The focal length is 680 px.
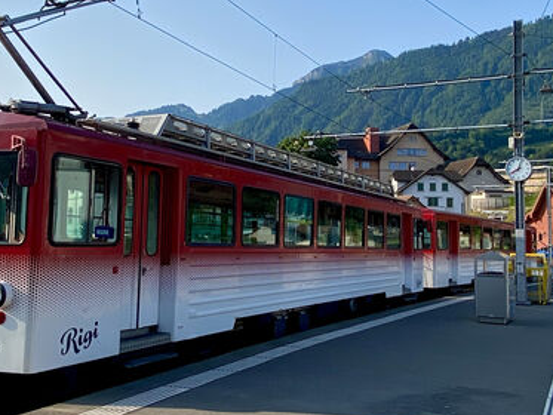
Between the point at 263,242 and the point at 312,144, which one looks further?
the point at 312,144

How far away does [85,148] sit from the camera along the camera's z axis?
6.87 metres

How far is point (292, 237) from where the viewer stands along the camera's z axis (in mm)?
11395

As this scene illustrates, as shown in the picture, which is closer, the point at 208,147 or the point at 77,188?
the point at 77,188

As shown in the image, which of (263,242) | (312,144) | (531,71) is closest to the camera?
(263,242)

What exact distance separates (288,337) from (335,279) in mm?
2353

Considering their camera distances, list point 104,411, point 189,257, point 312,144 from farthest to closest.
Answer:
point 312,144
point 189,257
point 104,411

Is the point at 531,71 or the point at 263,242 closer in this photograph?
the point at 263,242

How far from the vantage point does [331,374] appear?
27.2ft

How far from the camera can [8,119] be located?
21.6 feet

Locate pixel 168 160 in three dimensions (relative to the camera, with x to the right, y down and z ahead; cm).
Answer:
(-129, -56, 810)

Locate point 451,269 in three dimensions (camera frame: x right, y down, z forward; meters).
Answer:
(5.74, 2.01, 22.40)

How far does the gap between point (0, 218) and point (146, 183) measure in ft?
6.02

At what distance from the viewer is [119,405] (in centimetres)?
654

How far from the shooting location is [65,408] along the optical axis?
6.42m

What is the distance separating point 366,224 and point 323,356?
598 cm

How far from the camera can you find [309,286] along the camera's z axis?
12023 mm

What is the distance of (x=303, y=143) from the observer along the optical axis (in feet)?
143

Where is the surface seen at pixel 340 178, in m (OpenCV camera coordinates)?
(1.35, -0.61, 14.40)

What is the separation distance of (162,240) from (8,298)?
2256mm

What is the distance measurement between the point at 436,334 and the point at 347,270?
2.44 m

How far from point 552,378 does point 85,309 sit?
5.59m

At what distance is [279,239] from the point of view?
1090cm
